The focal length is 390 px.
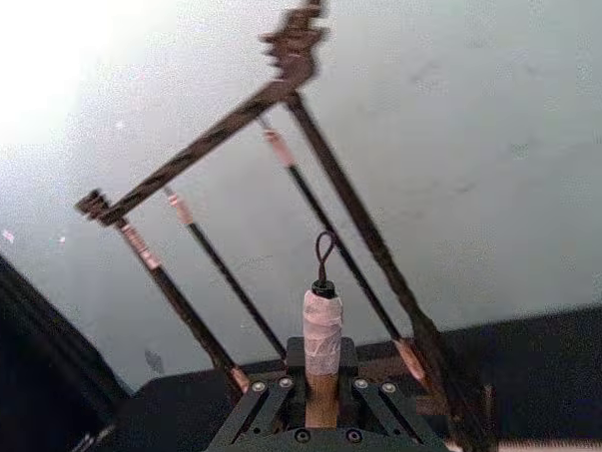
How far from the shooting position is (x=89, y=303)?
0.87 meters

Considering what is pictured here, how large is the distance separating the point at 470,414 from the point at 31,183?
0.79 metres

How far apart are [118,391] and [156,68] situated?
867 mm

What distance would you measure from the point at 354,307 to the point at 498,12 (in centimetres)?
37.4

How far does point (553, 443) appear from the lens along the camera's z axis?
11.88 inches

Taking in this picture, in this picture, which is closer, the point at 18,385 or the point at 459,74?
the point at 459,74

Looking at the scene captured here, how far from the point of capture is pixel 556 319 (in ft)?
1.33

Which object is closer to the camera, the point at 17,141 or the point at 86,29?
the point at 86,29

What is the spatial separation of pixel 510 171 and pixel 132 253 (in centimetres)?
61.0

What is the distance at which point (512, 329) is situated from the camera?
16.75 inches

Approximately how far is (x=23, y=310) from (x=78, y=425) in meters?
0.31

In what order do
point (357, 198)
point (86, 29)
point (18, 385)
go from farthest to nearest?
point (18, 385)
point (86, 29)
point (357, 198)

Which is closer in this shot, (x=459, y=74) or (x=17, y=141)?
(x=459, y=74)

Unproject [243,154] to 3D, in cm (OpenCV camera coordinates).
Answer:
(-7.2, -9.0, 49.0)

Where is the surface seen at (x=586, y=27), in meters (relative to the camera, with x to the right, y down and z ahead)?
(0.216, -0.150, 0.293)

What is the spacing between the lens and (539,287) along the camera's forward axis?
1.350 ft

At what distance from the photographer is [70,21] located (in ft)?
1.63

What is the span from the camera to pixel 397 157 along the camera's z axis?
40.7 centimetres

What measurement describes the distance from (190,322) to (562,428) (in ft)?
1.14

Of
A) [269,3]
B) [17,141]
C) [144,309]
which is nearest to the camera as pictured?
[269,3]

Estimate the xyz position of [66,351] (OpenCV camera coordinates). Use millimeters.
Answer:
(-570, 306, 950)

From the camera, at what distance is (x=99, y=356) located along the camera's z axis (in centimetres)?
98.8

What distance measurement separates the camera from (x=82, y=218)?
71.1 cm
